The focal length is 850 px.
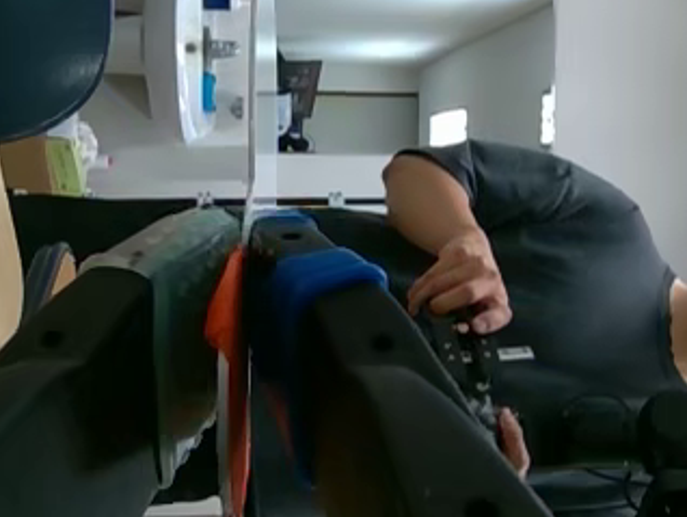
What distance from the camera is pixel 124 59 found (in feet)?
7.763

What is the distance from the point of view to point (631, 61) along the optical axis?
2605mm

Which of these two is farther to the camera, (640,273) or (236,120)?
(236,120)

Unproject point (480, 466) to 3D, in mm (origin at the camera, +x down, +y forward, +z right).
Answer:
(18, 73, 12)

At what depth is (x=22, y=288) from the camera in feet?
2.068

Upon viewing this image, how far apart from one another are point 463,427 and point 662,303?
1.108m

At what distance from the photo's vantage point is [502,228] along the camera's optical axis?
109.1 centimetres

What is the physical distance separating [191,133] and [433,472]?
7.600ft

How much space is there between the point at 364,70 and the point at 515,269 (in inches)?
84.87

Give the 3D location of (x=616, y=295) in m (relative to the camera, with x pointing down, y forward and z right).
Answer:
(0.046, 1.091, 0.349)

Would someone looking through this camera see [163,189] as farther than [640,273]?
Yes

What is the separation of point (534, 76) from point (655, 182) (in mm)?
504

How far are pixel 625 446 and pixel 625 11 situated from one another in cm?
191.9

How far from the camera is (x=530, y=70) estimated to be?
272.7cm

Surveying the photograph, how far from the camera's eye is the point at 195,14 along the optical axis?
234.9 cm

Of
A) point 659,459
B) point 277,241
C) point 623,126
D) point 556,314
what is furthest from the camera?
point 623,126

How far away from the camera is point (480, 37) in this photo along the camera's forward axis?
9.844 feet

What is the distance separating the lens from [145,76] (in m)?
2.265

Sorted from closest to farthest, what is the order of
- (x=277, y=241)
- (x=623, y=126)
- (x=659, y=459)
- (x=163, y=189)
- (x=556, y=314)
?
(x=277, y=241)
(x=659, y=459)
(x=556, y=314)
(x=163, y=189)
(x=623, y=126)

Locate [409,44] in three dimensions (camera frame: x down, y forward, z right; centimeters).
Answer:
(-77.0, 302.1, 23.6)

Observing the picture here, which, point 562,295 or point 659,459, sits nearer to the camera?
point 659,459

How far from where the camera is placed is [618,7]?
8.462 ft

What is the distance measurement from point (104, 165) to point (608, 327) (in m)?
1.667
